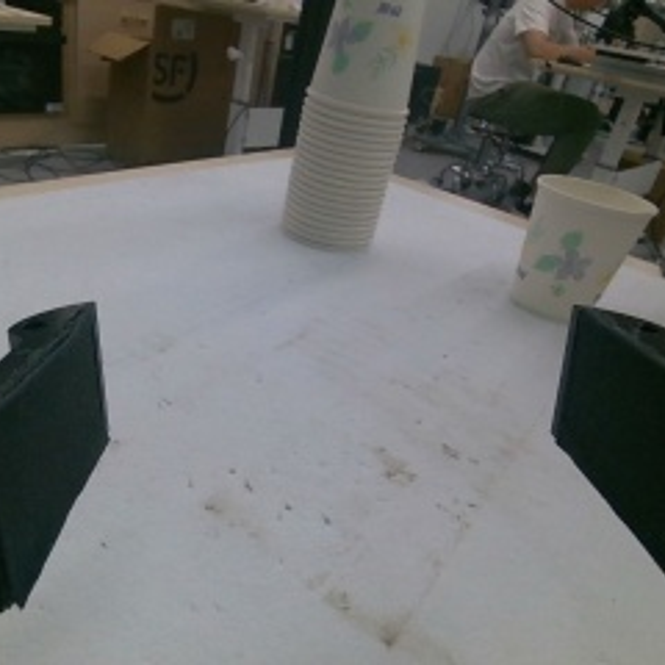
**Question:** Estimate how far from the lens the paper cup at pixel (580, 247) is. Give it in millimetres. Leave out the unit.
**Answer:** 363

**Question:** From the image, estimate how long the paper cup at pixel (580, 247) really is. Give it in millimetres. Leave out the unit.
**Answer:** 93

